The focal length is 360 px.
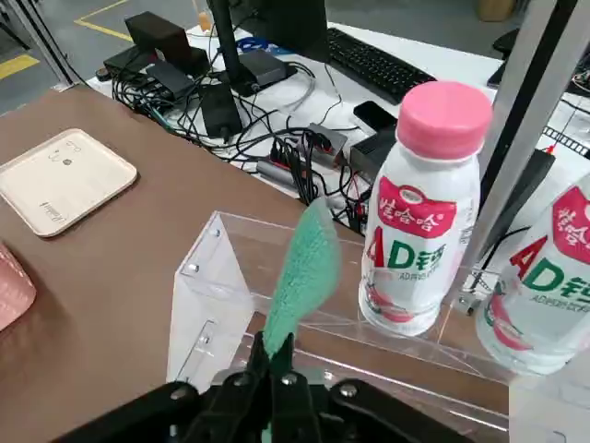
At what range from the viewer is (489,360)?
267mm

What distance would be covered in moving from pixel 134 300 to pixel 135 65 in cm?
71.8

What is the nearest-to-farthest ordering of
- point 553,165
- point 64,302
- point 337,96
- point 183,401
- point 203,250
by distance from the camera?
point 183,401 → point 203,250 → point 64,302 → point 553,165 → point 337,96

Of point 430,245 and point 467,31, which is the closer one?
point 430,245

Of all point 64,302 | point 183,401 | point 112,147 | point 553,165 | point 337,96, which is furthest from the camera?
point 337,96

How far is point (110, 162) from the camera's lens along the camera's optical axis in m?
0.771

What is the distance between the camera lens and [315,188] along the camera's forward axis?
66.8 centimetres

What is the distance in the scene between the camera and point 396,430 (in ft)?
0.276

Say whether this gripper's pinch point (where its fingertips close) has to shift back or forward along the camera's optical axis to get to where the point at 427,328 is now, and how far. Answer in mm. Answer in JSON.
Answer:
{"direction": "forward", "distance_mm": 115}

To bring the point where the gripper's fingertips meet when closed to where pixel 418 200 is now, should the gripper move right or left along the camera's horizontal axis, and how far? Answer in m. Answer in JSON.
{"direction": "right", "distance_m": 0.070}

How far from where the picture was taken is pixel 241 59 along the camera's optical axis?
0.973 metres

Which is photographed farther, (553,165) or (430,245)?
(553,165)

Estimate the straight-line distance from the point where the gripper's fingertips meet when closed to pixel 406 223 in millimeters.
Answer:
94

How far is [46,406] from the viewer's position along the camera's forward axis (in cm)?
46.3

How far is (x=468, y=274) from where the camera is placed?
1.079 feet

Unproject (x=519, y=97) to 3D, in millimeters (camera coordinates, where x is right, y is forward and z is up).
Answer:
(163, 258, 92)

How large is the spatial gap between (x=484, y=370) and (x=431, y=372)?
0.196 meters

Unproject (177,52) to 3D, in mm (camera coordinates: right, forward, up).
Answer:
(-317, 945, 456)

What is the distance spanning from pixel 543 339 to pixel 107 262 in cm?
61.1

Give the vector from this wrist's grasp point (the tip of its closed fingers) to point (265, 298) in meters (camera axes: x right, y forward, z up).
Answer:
(-0.017, 0.140, -0.008)

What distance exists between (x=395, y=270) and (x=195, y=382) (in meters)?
0.273

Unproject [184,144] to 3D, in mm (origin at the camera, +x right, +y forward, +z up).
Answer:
(-250, 799, 176)

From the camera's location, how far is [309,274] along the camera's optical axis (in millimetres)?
150

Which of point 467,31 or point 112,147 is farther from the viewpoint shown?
point 467,31

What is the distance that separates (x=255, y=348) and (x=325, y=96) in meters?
0.836

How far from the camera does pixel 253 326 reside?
0.511 m

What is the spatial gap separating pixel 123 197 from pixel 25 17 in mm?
612
